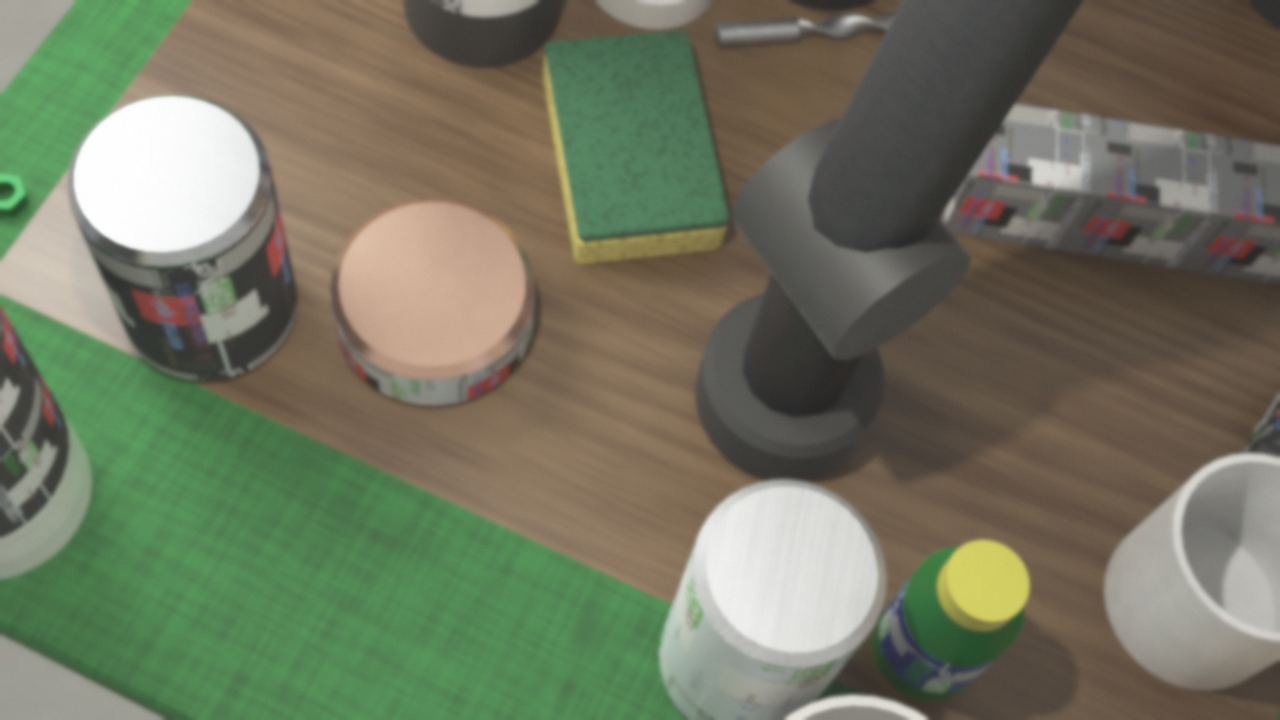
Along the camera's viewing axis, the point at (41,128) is 73.3 centimetres out.
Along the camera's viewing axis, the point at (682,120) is 73.3 centimetres out.
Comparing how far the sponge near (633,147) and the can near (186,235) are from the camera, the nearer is the can.
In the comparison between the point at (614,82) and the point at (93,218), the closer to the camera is the point at (93,218).
